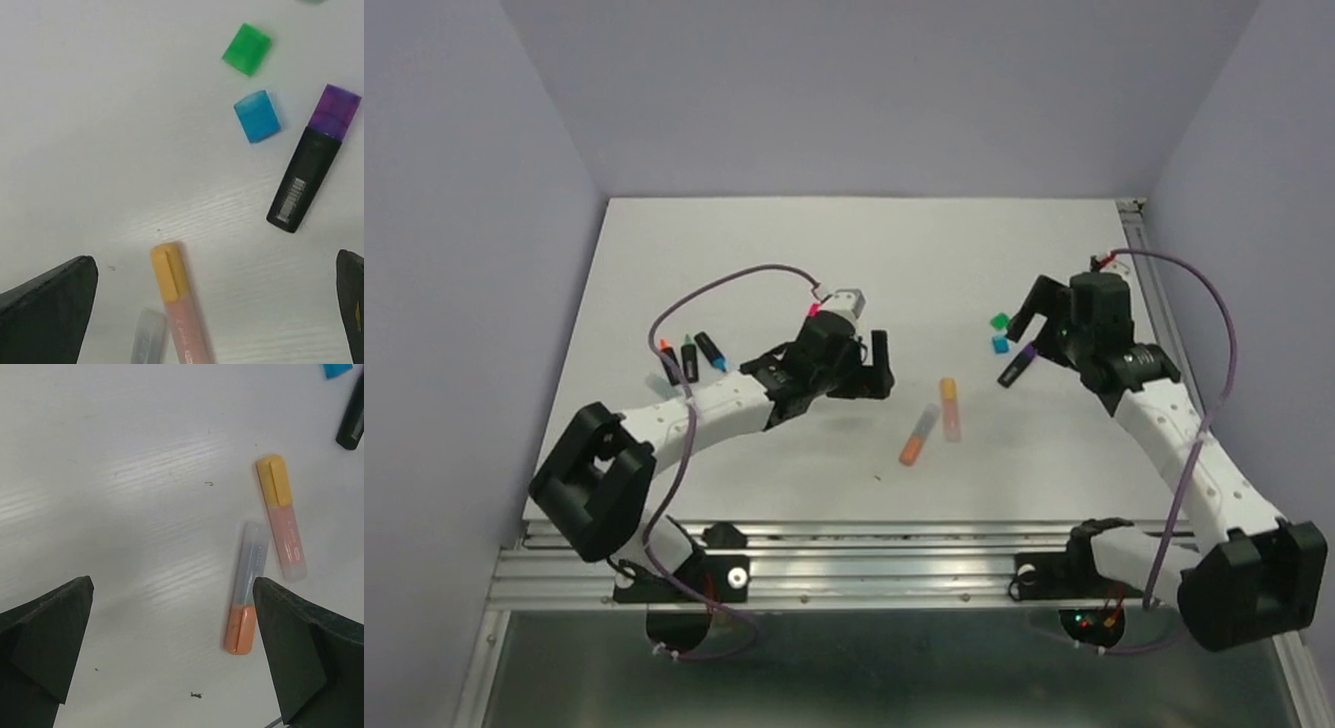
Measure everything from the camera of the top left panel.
How far away does the purple cap located at (336, 110) sit from the point where this was shot?
Answer:
27.7 centimeters
In this image, is the green cap located at (246, 49) narrower than 1 centimeter? (yes/no)
Answer:
no
